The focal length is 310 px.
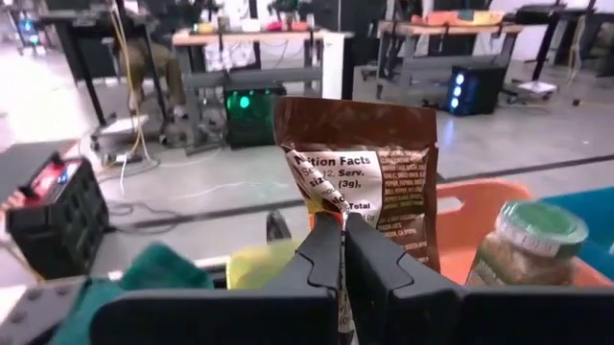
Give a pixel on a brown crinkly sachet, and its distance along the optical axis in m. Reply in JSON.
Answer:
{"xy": [370, 177], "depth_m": 0.114}

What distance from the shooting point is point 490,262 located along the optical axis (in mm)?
215

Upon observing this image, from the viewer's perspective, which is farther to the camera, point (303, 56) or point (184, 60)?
point (303, 56)

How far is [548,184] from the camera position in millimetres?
2182

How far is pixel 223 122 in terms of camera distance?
9.230ft

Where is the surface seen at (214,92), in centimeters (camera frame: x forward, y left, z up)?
(273.3, 84.2, 73.1)

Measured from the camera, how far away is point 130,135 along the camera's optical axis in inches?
104.84

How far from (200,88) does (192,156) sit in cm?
58.2

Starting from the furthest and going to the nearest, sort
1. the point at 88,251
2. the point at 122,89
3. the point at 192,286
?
the point at 122,89, the point at 88,251, the point at 192,286

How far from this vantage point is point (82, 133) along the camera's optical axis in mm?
2803

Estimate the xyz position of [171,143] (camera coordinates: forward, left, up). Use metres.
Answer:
(2.697, 1.207, 0.280)

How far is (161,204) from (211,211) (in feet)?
1.097

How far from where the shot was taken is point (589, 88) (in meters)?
4.355

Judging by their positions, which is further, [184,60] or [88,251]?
[184,60]

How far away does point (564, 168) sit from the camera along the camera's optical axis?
7.896 feet

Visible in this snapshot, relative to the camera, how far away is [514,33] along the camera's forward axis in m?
3.334

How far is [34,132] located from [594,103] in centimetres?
616.6

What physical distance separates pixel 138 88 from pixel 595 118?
15.438 feet
